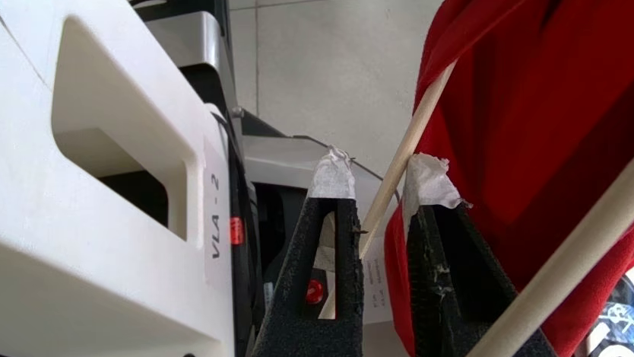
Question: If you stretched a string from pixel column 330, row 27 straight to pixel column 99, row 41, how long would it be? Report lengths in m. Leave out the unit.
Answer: 0.914

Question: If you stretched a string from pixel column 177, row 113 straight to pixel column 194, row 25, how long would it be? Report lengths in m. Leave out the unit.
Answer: 0.142

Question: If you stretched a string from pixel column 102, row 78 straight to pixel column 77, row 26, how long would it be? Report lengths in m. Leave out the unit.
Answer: 0.035

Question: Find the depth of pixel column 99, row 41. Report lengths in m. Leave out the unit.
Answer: 0.223

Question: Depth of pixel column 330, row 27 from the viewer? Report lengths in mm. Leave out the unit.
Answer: 1087

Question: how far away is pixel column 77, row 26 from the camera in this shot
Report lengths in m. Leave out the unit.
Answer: 0.211

